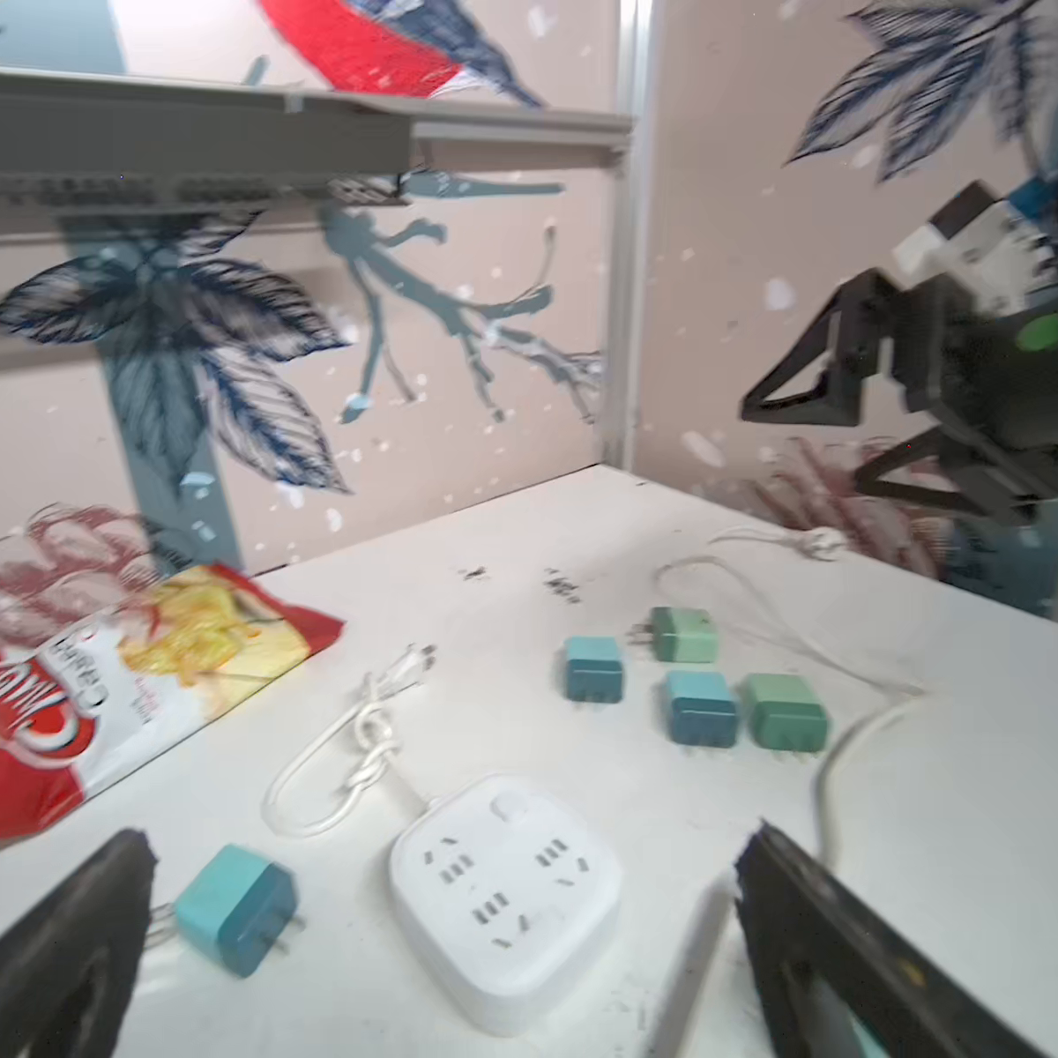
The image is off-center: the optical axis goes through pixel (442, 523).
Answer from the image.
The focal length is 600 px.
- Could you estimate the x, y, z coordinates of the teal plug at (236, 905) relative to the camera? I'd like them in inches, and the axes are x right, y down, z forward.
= -3.9, 7.0, 11.3
